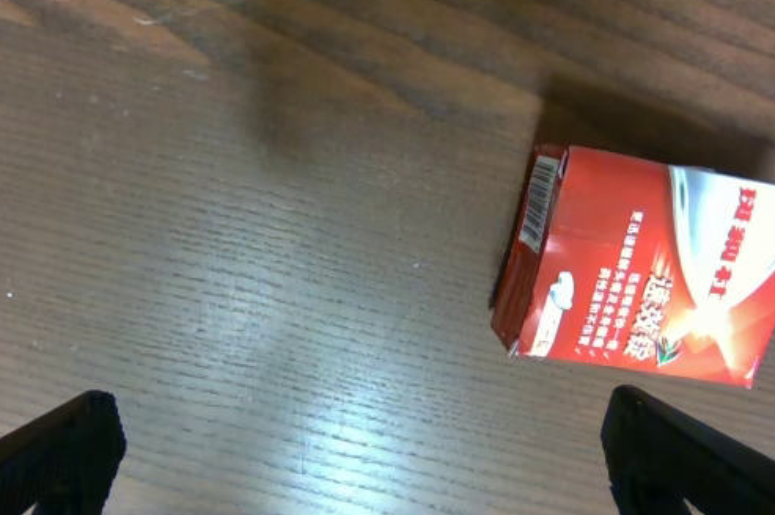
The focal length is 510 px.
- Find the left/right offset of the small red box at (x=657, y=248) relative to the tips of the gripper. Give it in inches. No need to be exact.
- right 4 in
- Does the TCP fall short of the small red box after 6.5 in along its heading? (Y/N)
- N
